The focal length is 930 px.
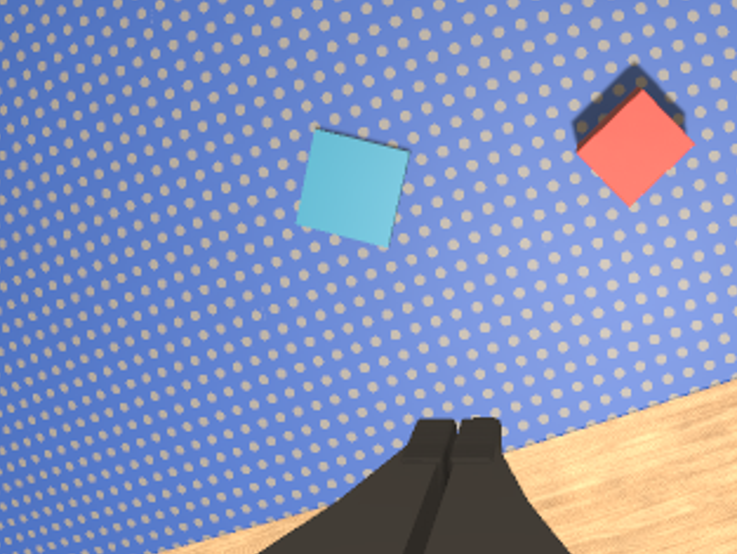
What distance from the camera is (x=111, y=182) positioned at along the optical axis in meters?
0.518

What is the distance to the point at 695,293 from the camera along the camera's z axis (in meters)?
0.460

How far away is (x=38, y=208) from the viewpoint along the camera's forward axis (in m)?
0.533

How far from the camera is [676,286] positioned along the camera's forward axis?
46.2cm

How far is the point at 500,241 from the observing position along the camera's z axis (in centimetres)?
47.7

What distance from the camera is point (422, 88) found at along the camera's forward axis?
467 mm

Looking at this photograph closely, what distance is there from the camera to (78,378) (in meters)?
0.554

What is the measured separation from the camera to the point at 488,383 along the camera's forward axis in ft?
1.630

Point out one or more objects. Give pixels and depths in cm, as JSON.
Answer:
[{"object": "tile", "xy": [352, 187], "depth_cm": 48.3}]
